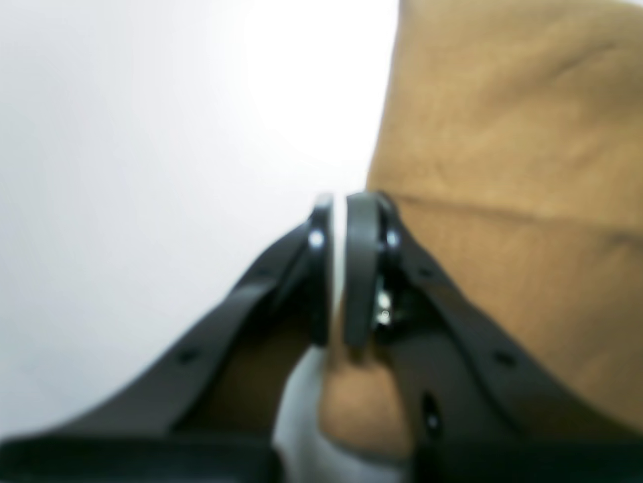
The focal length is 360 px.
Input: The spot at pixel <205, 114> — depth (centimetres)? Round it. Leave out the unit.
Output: 14
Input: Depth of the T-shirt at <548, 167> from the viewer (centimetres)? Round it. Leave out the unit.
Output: 12
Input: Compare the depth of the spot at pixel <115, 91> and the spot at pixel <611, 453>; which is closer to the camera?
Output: spot at pixel <611, 453>
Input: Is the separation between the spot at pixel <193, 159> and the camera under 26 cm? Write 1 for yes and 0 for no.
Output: 1
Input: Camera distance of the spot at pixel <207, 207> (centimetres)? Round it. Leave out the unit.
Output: 14
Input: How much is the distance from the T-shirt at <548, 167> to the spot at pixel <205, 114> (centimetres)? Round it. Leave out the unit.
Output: 12
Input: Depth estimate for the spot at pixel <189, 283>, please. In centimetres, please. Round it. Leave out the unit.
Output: 14
